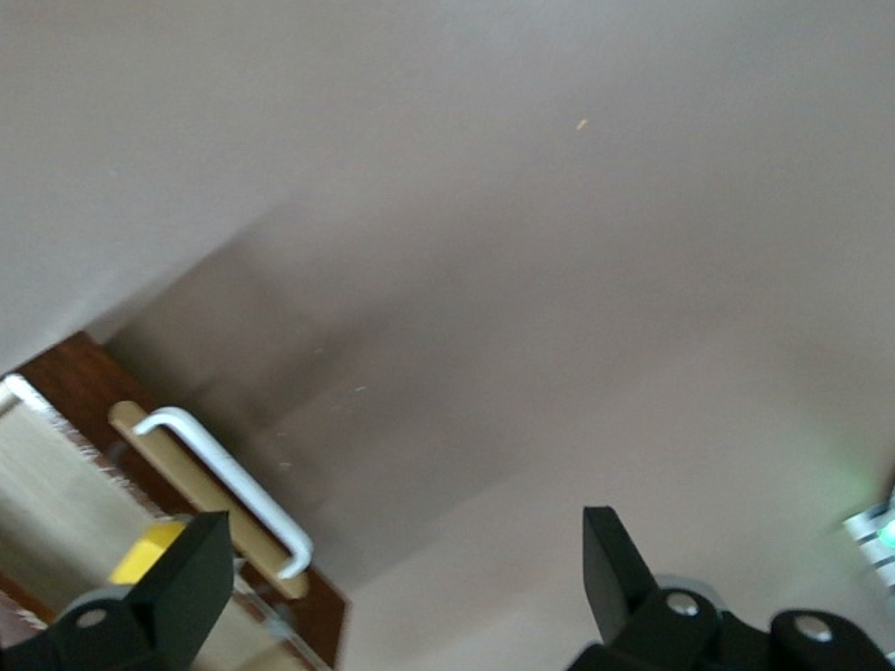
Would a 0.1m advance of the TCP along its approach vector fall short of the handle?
Yes
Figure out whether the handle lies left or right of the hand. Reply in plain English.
Looks like left.
